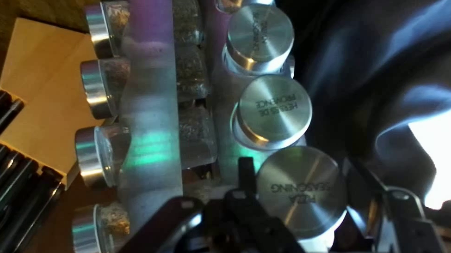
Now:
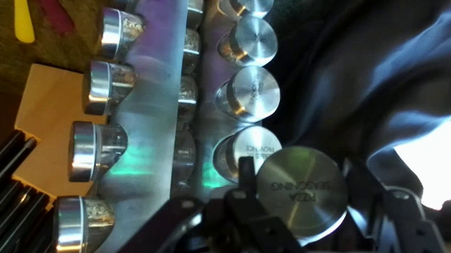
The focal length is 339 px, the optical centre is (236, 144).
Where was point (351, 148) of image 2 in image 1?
[360, 124]
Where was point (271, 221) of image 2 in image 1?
on the gripper
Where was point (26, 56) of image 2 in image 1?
[9, 9]
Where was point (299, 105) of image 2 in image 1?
[305, 73]
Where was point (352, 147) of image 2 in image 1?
[362, 123]
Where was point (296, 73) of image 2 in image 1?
[305, 36]
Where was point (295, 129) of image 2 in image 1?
hidden
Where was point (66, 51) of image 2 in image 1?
[52, 4]
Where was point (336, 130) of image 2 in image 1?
[345, 102]
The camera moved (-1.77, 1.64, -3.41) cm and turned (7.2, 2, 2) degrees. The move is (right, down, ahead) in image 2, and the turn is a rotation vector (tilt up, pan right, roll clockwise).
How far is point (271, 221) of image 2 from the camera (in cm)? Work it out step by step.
Match in image 1: it moves with the camera, so can't triangulate
Depth ≈ 10.2 cm
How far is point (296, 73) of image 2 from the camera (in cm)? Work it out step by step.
Match in image 1: (305, 36)
Lens distortion: small
With the camera's turn undone = (305, 36) rotated by (-7.2, -2, -2) degrees = (288, 80)
Parallax in x = 288 − 296 = -8 px, too small to triangulate
Depth ≈ 51.4 cm
